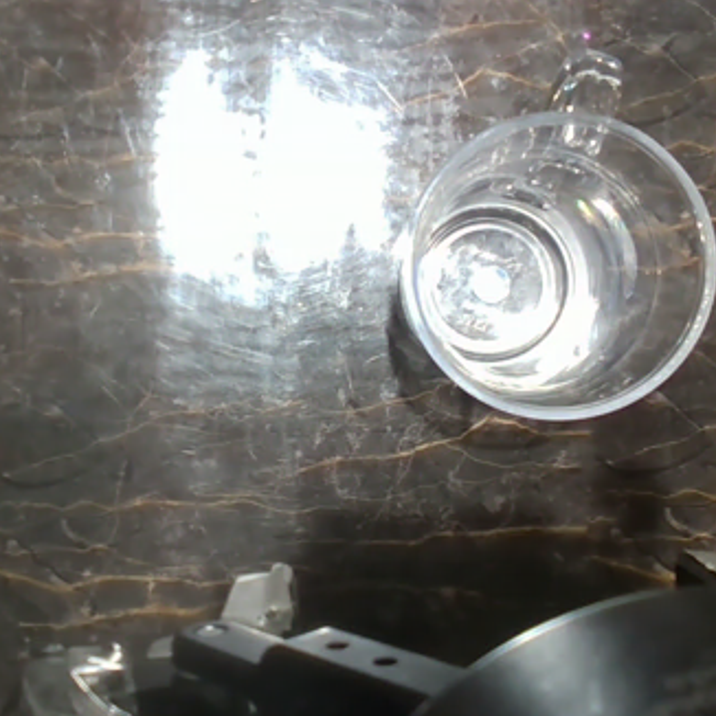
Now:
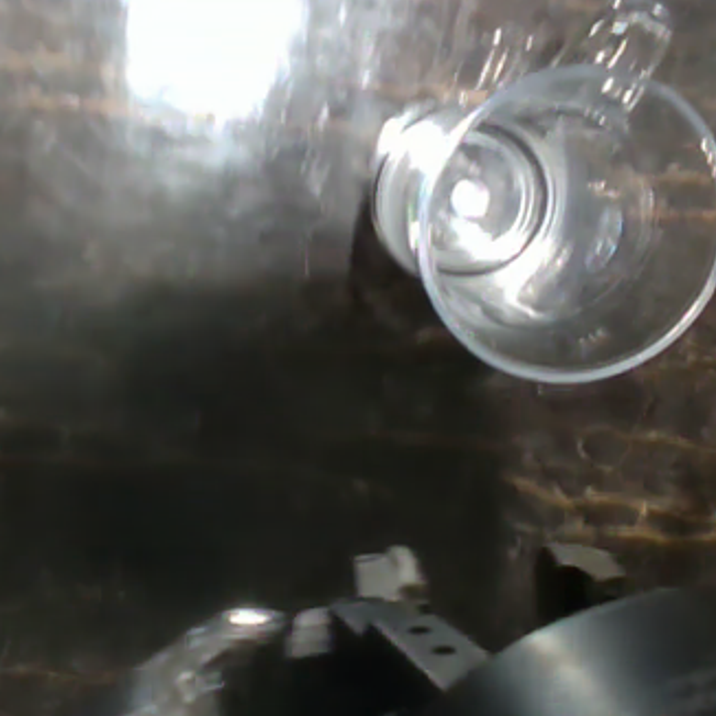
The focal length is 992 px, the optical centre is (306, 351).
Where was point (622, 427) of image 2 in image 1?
[707, 484]
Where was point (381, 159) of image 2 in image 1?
[398, 264]
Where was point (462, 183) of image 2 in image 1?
[478, 271]
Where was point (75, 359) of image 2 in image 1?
[148, 506]
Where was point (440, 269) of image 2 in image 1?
[469, 353]
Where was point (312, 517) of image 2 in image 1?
[406, 630]
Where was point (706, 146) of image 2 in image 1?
[668, 163]
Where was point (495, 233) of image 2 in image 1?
[525, 311]
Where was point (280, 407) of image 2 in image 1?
[350, 521]
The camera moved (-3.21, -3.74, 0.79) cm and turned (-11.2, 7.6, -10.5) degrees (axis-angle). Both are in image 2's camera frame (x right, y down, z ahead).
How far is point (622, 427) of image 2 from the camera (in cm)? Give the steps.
Match in image 1: (707, 484)
Lens distortion: small
With the camera's turn undone = (707, 484) rotated by (11.2, -7.6, 10.5) degrees = (546, 344)
Disparity in y = 344 - 427 = -83 px
Pixels from centre = 344 - 351 = -7 px
Depth = (focal length * move down - pixels from centre * move ahead) / disparity = (992 * (-3.74) - (-7) * 0.79) / (-83) = (-3710.08 - (-5.53)) / (-83) = -3704.55 / (-83) = 44.6 cm
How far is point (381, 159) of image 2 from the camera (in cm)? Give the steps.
Match in image 1: (398, 264)
Lens distortion: small
With the camera's turn undone = (398, 264) rotated by (11.2, -7.6, 10.5) degrees = (300, 71)
Disparity in y = 71 - 159 = -88 px
Pixels from centre = 71 - 351 = -280 px
Depth = (focal length * move down - pixels from centre * move ahead) / disparity = (992 * (-3.74) - (-280) * 0.79) / (-88) = (-3710.08 - (-221.2)) / (-88) = -3488.88 / (-88) = 39.6 cm
